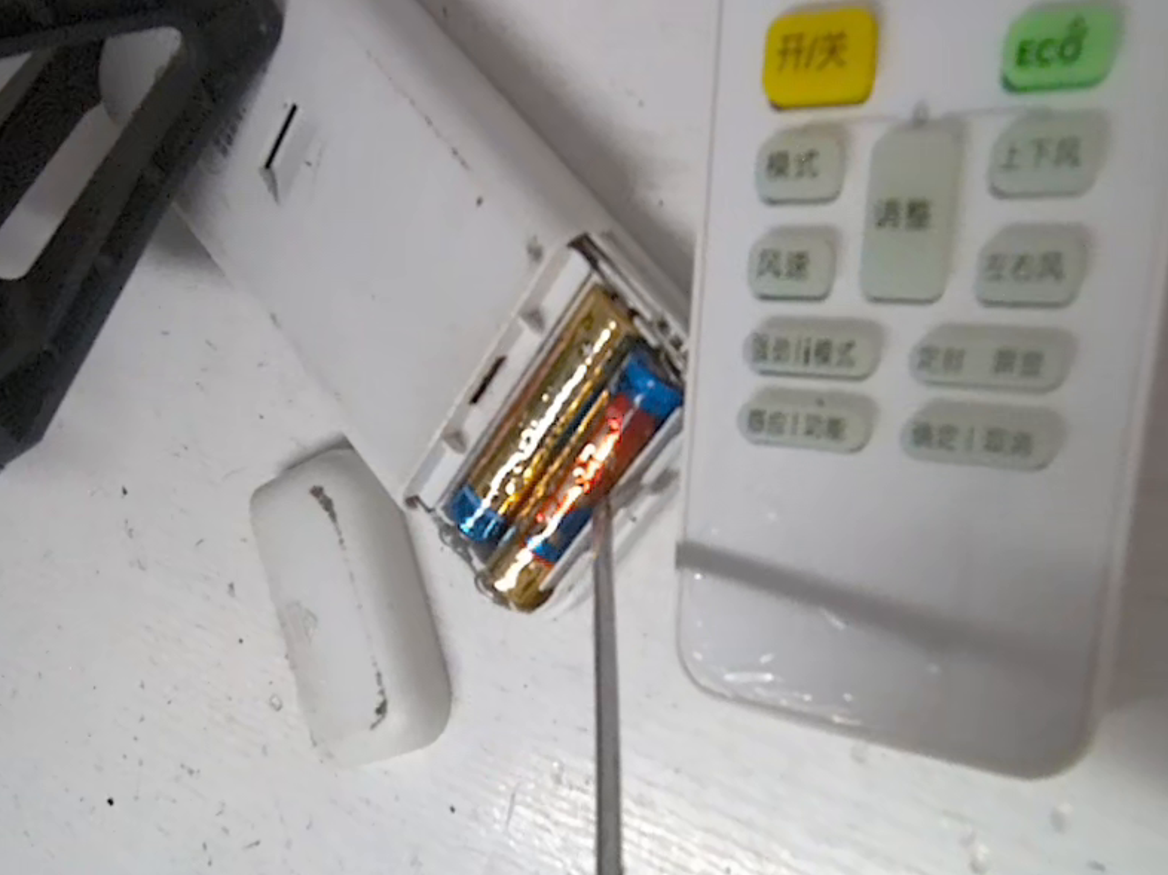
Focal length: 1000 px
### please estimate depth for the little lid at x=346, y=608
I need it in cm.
Roughly 17.9 cm from the viewpoint.

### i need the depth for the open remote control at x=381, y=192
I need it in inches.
Estimated at 6.0 in.

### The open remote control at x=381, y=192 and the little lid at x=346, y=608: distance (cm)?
Straight line: 6.7 cm.

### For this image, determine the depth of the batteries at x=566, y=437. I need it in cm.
About 14.5 cm from the camera.

